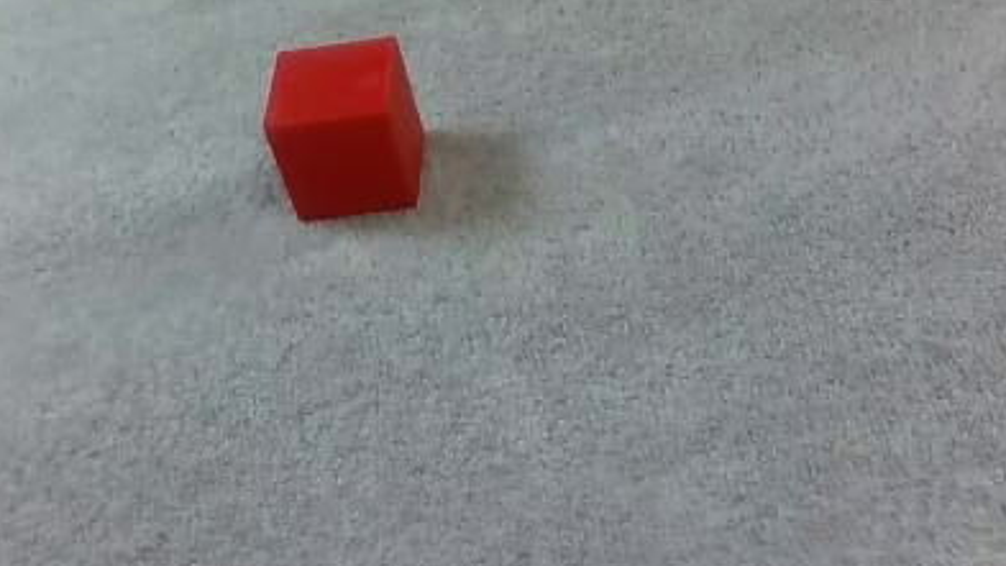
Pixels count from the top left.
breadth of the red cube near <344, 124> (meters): 0.05
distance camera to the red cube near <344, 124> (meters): 0.46
